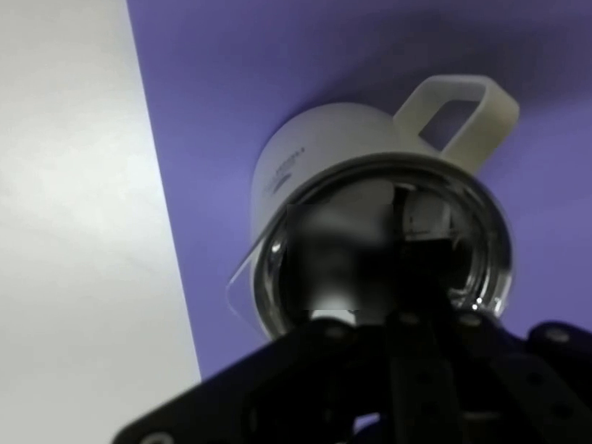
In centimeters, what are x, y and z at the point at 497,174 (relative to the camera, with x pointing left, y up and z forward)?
(-10.1, 2.4, 26.3)

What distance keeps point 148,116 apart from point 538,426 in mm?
205

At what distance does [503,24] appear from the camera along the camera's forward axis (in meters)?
0.237

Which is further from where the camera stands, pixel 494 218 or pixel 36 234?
pixel 36 234

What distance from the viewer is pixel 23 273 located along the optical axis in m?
0.264

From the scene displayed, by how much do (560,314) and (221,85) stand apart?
0.224 m

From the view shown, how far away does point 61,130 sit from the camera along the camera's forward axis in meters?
0.240

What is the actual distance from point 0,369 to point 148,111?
0.531 feet

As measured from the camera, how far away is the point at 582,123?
0.257m

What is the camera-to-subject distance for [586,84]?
0.250 metres

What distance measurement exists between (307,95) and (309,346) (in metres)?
0.153

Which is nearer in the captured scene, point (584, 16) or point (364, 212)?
point (364, 212)

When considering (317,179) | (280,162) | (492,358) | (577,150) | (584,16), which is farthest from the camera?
(577,150)

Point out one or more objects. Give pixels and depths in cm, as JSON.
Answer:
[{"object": "mug", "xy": [325, 136], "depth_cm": 19.0}]

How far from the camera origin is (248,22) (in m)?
0.229

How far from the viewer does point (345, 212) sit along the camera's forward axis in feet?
0.552

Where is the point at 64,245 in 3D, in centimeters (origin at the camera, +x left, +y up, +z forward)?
(11.1, -1.1, 26.0)

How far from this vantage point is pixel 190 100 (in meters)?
0.239
